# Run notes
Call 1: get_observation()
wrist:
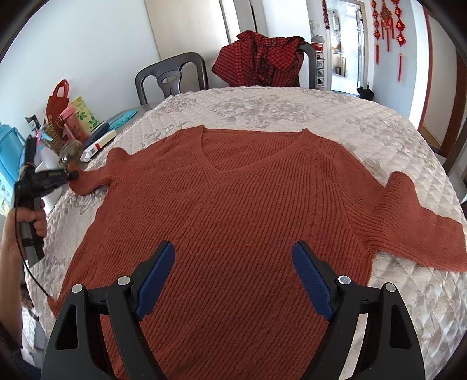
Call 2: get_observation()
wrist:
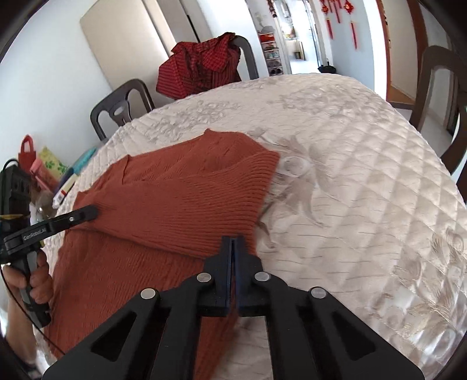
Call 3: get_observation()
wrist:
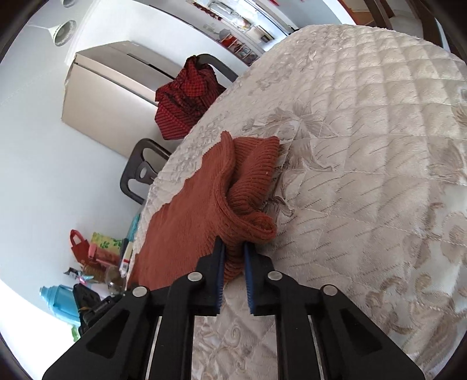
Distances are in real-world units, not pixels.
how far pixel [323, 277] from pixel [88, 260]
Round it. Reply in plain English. Roughly 41 in.
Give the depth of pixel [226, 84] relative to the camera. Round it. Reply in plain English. 28 in or so.
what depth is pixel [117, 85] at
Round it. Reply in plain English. 31 in or so.
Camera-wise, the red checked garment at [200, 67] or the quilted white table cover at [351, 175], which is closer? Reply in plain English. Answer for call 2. The nearer one is the quilted white table cover.
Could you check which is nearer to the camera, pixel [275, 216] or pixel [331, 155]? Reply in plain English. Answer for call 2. pixel [275, 216]
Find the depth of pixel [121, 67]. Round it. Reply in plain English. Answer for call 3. 31 in, roughly.
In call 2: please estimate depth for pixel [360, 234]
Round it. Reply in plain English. 4 in, roughly.
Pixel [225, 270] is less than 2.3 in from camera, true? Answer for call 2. Nope.
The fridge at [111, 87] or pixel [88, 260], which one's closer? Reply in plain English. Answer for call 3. Pixel [88, 260] is closer.
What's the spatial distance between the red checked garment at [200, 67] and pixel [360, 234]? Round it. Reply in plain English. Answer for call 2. Around 31 in, point to point.
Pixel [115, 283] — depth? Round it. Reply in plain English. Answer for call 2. Somewhere near 5 in.
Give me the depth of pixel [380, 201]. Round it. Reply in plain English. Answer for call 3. Its depth is about 3 in.
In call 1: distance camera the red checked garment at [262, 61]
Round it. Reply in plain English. 24 in.
